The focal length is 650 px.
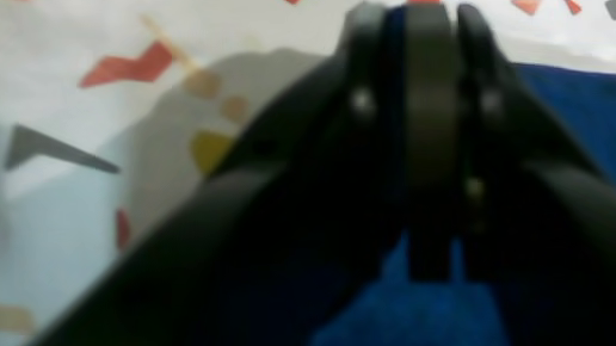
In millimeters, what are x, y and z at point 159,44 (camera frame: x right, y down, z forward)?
(-34, -31, 159)

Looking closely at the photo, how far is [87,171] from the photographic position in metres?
0.161

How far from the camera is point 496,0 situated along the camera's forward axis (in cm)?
16.2

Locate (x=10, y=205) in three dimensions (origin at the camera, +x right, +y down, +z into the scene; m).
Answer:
(-0.065, 0.006, 0.160)

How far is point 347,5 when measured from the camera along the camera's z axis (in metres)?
0.160

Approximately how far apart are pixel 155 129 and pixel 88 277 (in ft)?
0.120

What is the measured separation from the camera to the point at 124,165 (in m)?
0.161

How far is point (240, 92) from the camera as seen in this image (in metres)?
0.161

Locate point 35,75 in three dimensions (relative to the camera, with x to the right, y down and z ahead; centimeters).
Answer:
(-6.1, -2.3, 15.8)

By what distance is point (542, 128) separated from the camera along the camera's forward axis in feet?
0.283

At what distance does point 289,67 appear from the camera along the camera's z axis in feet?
0.527

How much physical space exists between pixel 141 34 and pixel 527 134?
0.104 metres

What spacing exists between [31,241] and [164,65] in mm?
49

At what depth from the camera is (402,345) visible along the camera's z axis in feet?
0.527

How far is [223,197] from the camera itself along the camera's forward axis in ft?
0.260
